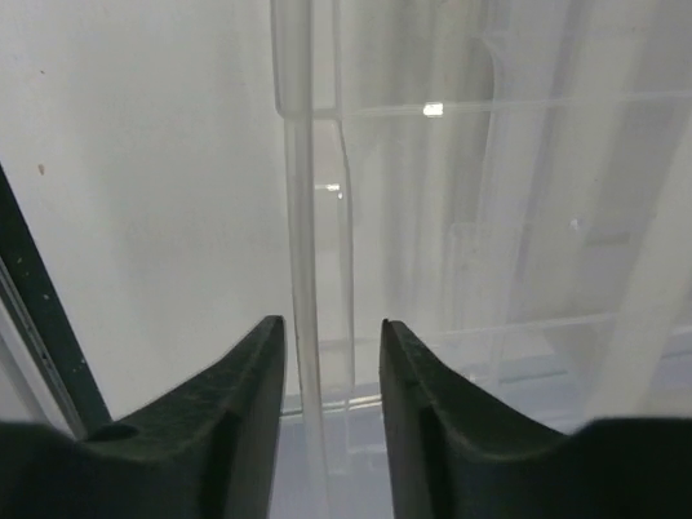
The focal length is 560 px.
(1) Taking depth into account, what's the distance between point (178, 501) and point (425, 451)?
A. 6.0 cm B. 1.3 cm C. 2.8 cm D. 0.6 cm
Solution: C
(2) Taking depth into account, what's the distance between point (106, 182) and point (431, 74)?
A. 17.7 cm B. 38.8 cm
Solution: A
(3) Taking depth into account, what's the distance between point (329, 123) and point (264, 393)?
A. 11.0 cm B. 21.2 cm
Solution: B
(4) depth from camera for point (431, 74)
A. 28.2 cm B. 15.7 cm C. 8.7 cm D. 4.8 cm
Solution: A
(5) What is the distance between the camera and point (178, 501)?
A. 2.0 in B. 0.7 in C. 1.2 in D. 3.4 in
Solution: A
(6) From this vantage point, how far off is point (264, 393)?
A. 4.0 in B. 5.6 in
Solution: A
